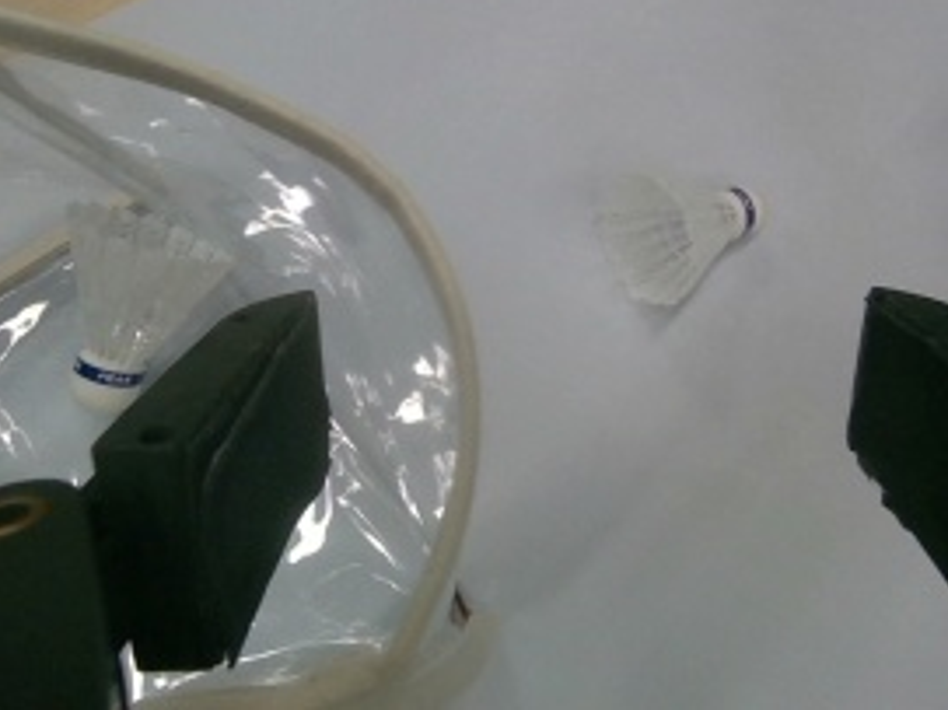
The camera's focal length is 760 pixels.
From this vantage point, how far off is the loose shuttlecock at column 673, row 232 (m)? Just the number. 0.381
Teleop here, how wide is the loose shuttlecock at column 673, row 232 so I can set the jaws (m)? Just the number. 0.063
